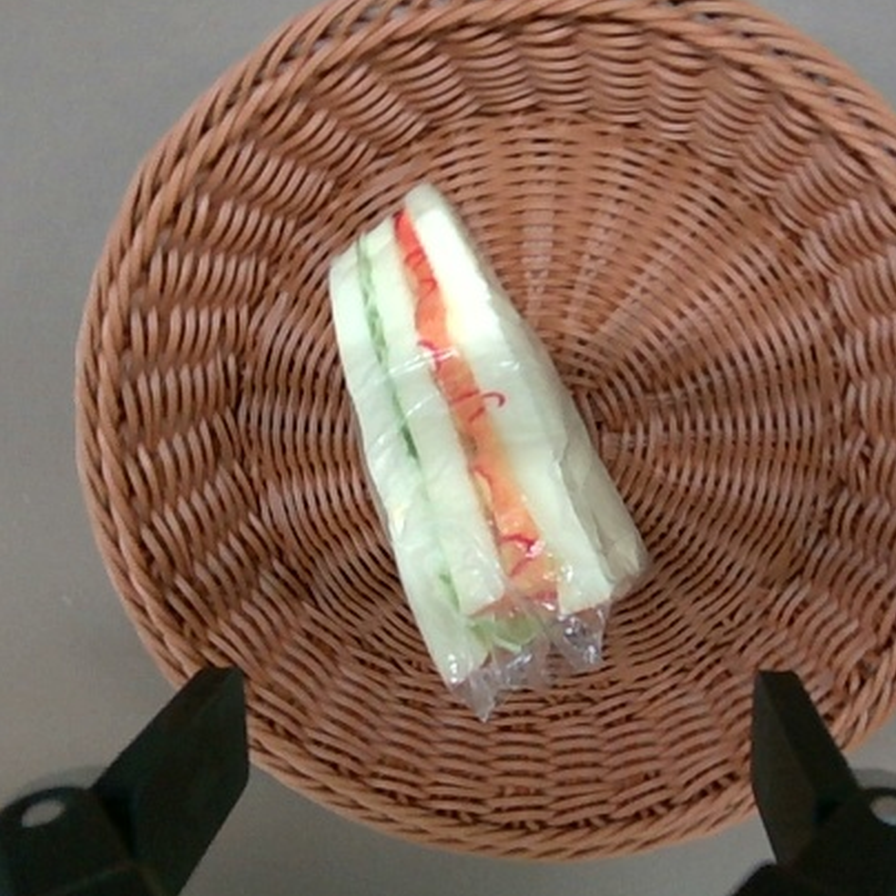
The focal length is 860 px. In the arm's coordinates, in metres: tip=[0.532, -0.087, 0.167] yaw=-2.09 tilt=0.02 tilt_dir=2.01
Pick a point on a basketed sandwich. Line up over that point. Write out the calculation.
Basketed sandwich: pixel (475, 453)
Going straight down, the gripper lands at: (518, 601)
Gap right in the image ≈ -0.012 m
Gap up in the image ≈ 0.030 m
Image right, in the arm's axes = (cos(yaw), sin(yaw)) = (cos(-2.09), sin(-2.09)) = (-0.496, -0.868)
Image up, in the arm's axes = (-sin(yaw), cos(yaw)) = (0.868, -0.496)
Move = gap right × image right + gap up × image up = -0.012 × (-0.496, -0.868) + 0.030 × (0.868, -0.496) = (0.032, -0.004) m
Goal = tip + move = (0.532, -0.087) + (0.032, -0.004) = (0.564, -0.091) m
Distance to move = √(0.032² + (-0.004)²) = 0.032 m
Lined up already (within 0.02 m)? 0.032 ≥ 0.02, so no
